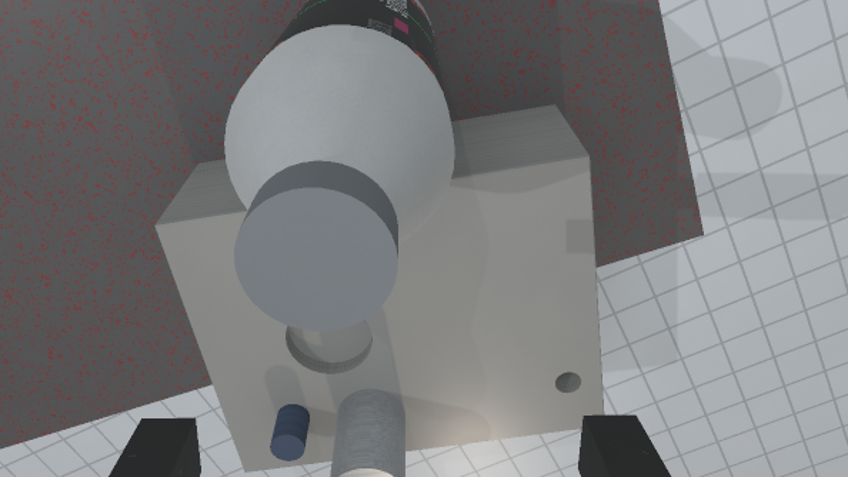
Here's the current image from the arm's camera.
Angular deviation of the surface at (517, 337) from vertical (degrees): 90
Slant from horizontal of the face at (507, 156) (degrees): 90
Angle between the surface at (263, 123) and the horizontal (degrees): 66
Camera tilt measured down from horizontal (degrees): 63
